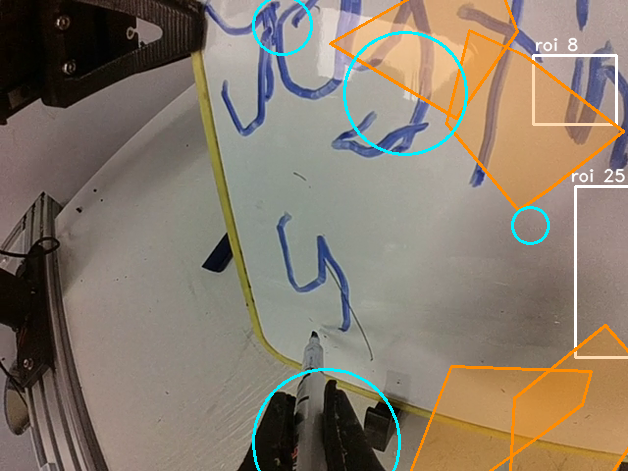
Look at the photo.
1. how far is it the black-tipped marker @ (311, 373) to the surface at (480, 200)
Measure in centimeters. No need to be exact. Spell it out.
Eight centimetres
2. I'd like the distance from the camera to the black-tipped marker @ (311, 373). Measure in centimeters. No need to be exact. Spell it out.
Eleven centimetres
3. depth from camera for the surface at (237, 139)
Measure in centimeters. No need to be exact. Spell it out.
Thirteen centimetres
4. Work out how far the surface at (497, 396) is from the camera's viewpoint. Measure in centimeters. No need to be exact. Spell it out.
Twelve centimetres
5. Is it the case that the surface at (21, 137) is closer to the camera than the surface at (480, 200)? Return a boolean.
False
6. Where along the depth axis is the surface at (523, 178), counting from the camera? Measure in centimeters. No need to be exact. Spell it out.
Eight centimetres
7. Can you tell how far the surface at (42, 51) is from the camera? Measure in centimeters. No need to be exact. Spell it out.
Ten centimetres
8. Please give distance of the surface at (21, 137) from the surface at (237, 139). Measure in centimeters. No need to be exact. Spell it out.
Forty-five centimetres
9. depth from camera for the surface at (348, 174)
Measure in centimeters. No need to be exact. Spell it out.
Eleven centimetres
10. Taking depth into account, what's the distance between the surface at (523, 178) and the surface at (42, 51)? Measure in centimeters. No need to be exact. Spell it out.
Nineteen centimetres
